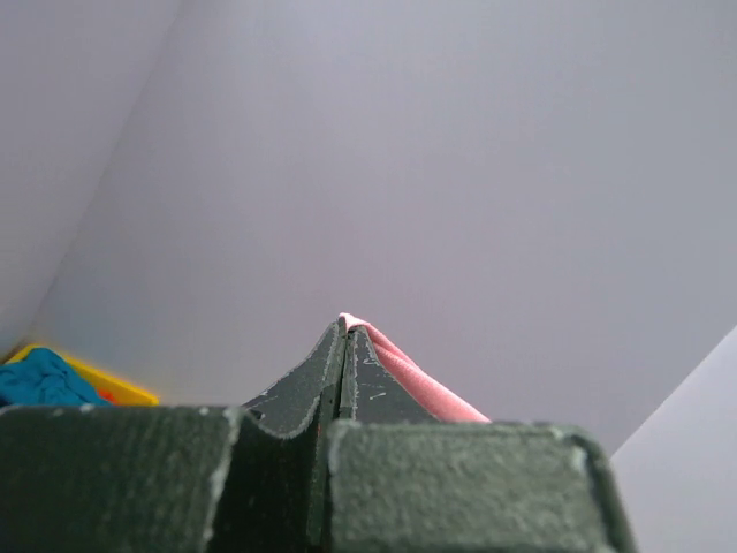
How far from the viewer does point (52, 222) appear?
0.645m

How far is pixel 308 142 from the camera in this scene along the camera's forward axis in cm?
73.1

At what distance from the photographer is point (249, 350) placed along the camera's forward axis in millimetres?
863

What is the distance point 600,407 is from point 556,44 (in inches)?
29.27

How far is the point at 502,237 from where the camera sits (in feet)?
2.684

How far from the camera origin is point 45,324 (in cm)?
80.7

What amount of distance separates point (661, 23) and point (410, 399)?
866 mm

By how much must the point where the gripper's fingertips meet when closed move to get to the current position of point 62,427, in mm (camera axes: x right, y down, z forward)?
(-17, -7, -116)

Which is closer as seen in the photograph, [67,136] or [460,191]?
[67,136]

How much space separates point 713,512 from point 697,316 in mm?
368

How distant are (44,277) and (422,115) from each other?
2.197 ft

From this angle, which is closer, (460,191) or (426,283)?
(460,191)

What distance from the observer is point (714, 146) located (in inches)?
30.40

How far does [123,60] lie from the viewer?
1.892 feet

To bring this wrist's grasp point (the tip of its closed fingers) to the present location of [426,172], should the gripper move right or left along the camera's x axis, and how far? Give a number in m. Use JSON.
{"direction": "right", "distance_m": 0.107}

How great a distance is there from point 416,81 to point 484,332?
1.575 feet

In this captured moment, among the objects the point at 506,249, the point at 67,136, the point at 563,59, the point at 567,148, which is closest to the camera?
the point at 67,136

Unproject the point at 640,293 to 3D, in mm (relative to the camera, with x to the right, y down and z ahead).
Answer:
(543, 27, 886)

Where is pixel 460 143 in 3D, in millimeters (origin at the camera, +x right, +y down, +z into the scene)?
(155, -226, 749)

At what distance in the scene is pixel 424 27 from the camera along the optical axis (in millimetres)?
675

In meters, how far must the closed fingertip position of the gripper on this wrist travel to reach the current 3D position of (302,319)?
0.714

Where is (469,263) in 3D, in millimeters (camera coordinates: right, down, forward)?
(189, -30, 832)

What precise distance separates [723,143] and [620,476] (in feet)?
2.367

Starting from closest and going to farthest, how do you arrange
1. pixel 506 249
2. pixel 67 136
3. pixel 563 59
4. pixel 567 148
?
pixel 67 136 → pixel 563 59 → pixel 567 148 → pixel 506 249

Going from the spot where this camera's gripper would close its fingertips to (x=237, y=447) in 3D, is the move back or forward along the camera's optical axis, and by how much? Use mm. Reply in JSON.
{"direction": "back", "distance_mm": 111}

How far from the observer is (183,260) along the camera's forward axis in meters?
0.791
